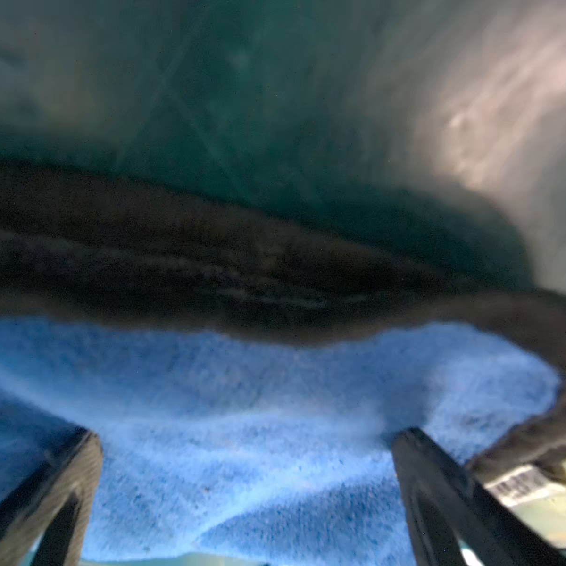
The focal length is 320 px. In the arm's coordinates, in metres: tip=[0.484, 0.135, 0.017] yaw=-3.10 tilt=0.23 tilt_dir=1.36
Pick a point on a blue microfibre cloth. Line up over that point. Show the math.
Blue microfibre cloth: pixel (245, 433)
Going straight down, the gripper lands at: (241, 450)
Gap right in the picture ≈ 0.000 m
Gap up in the picture ≈ 0.012 m
Picture right, in the arm's axes = (cos(yaw), sin(yaw)) = (cos(-3.10), sin(-3.10)) = (-0.999, -0.042)
Picture up, in the arm's axes = (-sin(yaw), cos(yaw)) = (0.042, -0.999)
Move = gap right × picture right + gap up × picture up = 0.000 × (-0.999, -0.042) + 0.012 × (0.042, -0.999) = (0.001, -0.012) m
Target = tip + move = (0.484, 0.135) + (0.001, -0.012) = (0.485, 0.123) m
Length of the move = √(0.001² + (-0.012)²) = 0.012 m
Lined up before moving (within 0.02 m)? 0.012 < 0.02, so yes
